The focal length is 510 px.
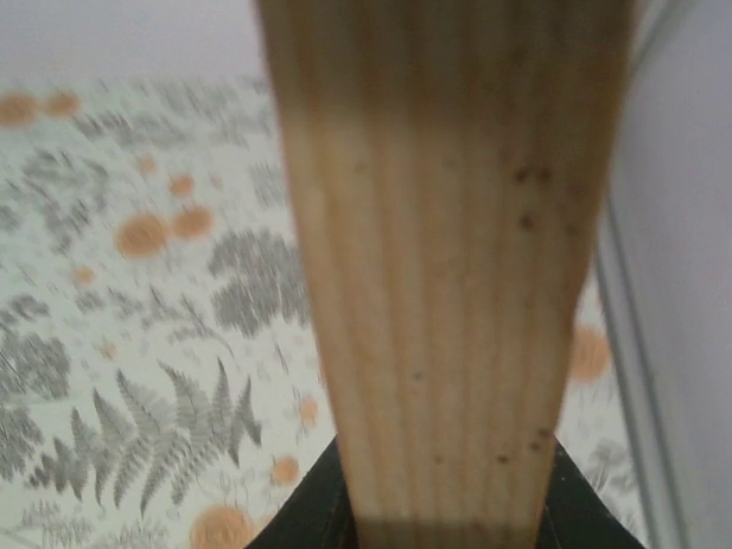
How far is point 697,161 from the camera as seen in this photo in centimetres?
35.5

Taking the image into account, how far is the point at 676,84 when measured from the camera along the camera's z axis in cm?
37.6

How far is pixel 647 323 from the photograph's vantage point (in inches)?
15.38

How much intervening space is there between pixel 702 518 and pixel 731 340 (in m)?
0.13

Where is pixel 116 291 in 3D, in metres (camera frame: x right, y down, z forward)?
(-0.189, 0.013, 0.408)

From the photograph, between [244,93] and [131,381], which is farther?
[244,93]

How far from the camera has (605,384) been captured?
0.37m

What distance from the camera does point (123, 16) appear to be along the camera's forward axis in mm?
432

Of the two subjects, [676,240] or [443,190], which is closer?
[443,190]

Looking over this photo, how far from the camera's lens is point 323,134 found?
0.136 ft

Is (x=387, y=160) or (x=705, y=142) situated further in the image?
(x=705, y=142)

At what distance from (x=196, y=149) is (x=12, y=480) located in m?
0.28

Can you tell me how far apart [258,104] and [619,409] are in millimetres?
394

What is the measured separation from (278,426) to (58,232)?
23.7 centimetres

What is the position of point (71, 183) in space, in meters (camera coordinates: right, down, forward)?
(-0.241, -0.075, 0.442)

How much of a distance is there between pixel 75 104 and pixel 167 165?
10.8 cm

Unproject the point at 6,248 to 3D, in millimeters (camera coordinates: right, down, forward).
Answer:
(-279, -20, 423)

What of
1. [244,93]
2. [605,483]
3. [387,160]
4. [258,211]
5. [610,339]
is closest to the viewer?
[387,160]

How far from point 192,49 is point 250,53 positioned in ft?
0.16

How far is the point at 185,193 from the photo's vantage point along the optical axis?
0.44 m

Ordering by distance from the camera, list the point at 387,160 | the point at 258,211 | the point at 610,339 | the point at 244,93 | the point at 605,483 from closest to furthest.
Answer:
the point at 387,160 < the point at 605,483 < the point at 610,339 < the point at 258,211 < the point at 244,93

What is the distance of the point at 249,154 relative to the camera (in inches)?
17.64

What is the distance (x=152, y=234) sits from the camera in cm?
42.4
